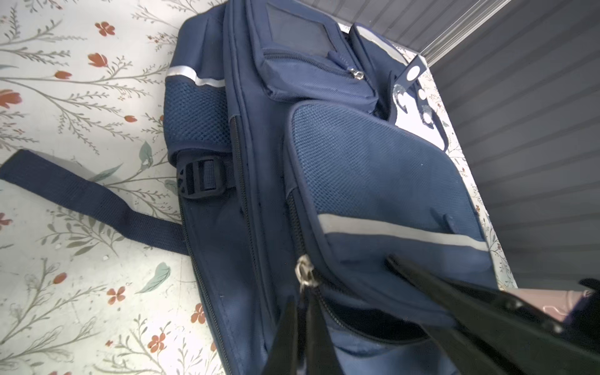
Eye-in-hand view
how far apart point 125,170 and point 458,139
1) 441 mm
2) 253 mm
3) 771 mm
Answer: 3
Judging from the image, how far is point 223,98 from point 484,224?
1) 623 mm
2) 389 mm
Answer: 1
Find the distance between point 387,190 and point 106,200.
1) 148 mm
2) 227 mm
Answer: 2
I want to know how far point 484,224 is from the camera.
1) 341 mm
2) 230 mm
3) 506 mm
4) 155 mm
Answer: 3
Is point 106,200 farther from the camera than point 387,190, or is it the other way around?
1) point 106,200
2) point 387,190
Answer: 1
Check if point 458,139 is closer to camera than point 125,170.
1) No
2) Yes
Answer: 1
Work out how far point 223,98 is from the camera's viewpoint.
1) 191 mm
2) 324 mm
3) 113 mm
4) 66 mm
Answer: 1
